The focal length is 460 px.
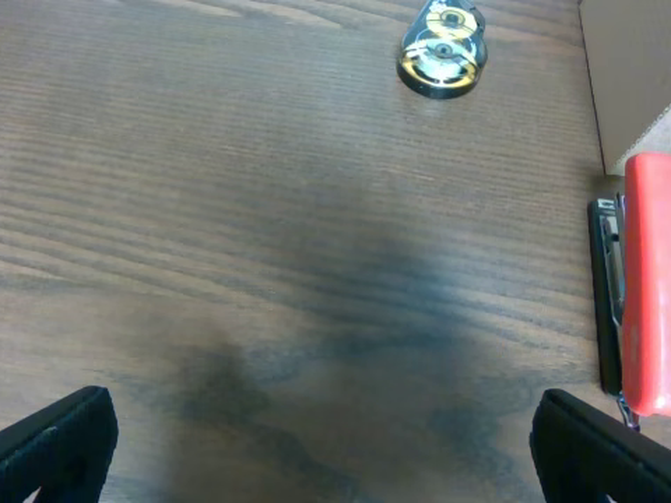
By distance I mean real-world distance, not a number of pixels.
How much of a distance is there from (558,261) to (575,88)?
0.113 meters

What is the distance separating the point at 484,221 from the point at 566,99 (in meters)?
0.098

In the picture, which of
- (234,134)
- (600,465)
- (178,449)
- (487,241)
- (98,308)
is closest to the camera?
(600,465)

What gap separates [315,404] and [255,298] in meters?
0.049

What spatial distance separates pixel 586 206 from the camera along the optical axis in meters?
0.218

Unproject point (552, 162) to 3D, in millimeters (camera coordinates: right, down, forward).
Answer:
(108, -44, 229)

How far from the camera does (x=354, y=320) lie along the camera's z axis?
0.610ft

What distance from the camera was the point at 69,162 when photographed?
0.707 feet

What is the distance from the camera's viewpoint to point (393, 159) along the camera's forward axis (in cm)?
22.5

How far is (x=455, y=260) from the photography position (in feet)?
0.658

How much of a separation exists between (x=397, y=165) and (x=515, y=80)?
9.3 centimetres

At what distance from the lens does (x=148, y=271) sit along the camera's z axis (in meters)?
0.191

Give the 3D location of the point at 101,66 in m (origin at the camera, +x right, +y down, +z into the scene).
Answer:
(-0.130, -0.103, 0.246)

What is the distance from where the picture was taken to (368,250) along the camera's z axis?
0.659 ft

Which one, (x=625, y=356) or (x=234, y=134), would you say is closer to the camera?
(x=625, y=356)

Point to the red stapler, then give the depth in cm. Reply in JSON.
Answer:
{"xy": [667, 287], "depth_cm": 16.0}

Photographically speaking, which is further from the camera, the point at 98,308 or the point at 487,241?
the point at 487,241

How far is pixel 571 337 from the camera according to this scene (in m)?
0.187
